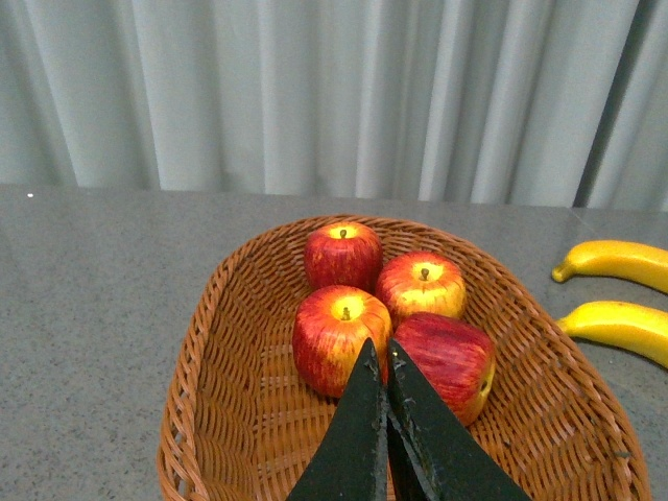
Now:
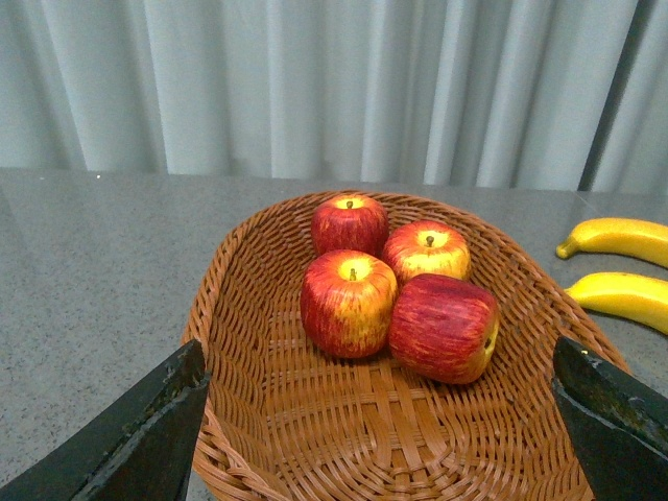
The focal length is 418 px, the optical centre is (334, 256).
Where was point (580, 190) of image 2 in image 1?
[576, 206]
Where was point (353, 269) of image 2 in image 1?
[346, 308]
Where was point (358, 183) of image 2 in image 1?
[352, 199]
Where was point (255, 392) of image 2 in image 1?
[245, 439]
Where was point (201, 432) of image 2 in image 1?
[186, 499]
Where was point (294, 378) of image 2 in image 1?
[286, 420]
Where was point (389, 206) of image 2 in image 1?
[384, 231]
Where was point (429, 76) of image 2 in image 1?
[424, 93]
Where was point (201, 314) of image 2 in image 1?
[190, 359]
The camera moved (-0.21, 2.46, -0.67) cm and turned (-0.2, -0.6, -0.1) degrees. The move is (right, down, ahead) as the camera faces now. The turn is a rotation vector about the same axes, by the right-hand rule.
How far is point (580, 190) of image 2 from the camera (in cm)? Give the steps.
Match in image 1: (576, 206)
Lens distortion: small
Without the rotation = (576, 206) rotated by (0.2, 0.6, 0.1) degrees = (582, 205)
Parallax in y = 205 - 190 = 15 px
Pixels from centre = 205 - 256 = -51 px
Depth = (focal length * move down - pixels from centre * move ahead) / parallax = (418 * 2.46 - (-51) * (-0.67)) / 15 = (1028.28 - 34.17) / 15 = 994.11 / 15 = 66.3 cm
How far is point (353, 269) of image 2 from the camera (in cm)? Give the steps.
Match in image 1: (346, 308)
Lens distortion: small
Without the rotation = (346, 308) rotated by (0.2, 0.6, 0.1) degrees = (350, 307)
Parallax in y = 307 - 269 = 38 px
Pixels from centre = 307 - 256 = 51 px
Depth = (focal length * move down - pixels from centre * move ahead) / parallax = (418 * 2.46 - 51 * (-0.67)) / 38 = (1028.28 - (-34.17)) / 38 = 1062.45 / 38 = 28.0 cm
